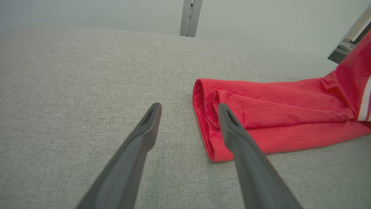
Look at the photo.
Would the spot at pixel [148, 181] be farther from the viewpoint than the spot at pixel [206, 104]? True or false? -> False.
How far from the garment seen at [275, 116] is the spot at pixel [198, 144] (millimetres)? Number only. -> 103
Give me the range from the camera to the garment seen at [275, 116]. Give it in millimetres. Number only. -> 174
